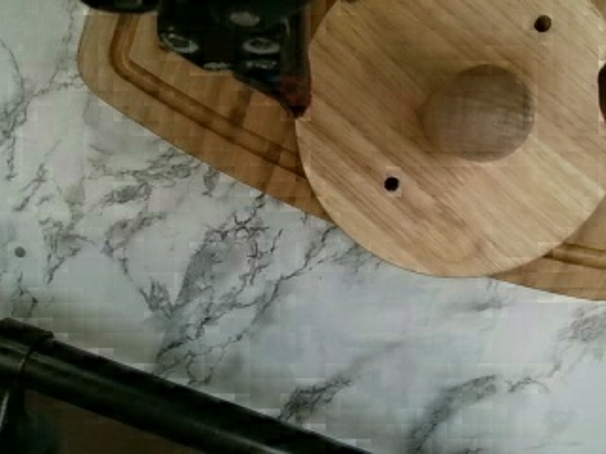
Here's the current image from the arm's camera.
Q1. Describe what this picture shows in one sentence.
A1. A round wooden lid with a knob rests on a wooden board with a groove near its edge, on a white and grey marble-patterned surface, with black gripper parts at the top and a black bar at the lower left.

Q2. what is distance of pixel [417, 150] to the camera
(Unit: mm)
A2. Around 238 mm.

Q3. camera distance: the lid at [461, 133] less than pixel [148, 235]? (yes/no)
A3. Yes.

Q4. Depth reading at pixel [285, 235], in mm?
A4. Around 309 mm.

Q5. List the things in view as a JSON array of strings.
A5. ["round wooden lid with a knob", "wooden board with a groove", "marble-patterned surface", "black gripper parts", "black bar"]

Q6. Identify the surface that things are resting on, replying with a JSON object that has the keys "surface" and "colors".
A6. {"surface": "marble-patterned surface", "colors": ["white", "grey"]}

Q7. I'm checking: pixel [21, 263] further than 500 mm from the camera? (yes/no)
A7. No.

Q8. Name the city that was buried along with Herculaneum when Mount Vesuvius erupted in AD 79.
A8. Pompeii was buried along with Herculaneum in that eruption.

